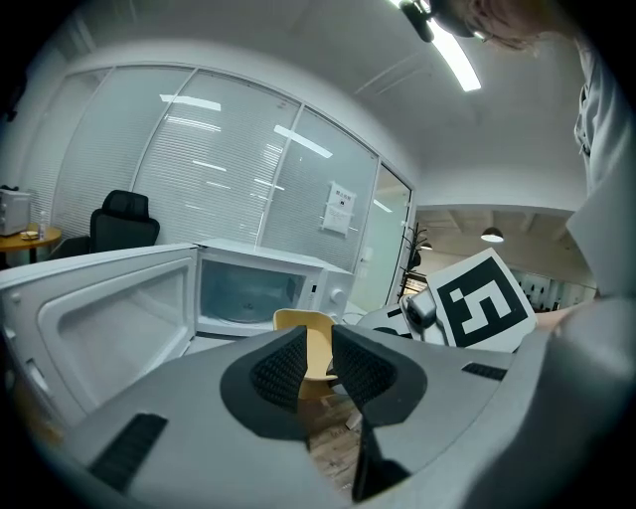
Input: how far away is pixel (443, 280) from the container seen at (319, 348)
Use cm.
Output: 20.4
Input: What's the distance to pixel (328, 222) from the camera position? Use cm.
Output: 142.0
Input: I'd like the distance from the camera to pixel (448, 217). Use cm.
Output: 262.6
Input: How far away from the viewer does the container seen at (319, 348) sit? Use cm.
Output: 22.1
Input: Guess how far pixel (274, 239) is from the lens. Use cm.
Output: 120.6
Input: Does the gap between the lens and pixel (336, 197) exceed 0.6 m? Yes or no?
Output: yes
